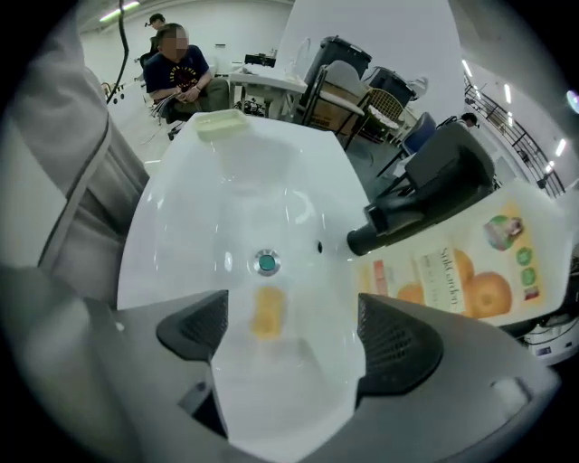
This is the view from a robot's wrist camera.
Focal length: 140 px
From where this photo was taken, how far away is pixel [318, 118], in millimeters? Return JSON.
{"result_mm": 1315}
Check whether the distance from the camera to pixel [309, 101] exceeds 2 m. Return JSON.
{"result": false}
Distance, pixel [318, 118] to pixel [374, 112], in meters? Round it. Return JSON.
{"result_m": 0.62}
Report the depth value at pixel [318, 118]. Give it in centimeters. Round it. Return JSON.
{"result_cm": 130}
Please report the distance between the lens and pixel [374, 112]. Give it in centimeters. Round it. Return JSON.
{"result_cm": 95}
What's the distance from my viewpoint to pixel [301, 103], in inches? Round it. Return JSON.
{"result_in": 50}
